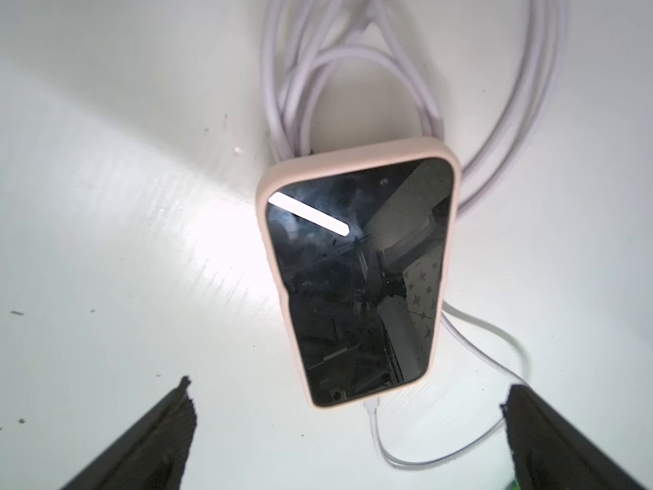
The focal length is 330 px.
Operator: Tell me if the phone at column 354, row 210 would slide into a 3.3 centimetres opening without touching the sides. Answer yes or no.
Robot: no
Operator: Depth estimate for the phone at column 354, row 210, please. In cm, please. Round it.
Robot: 12 centimetres
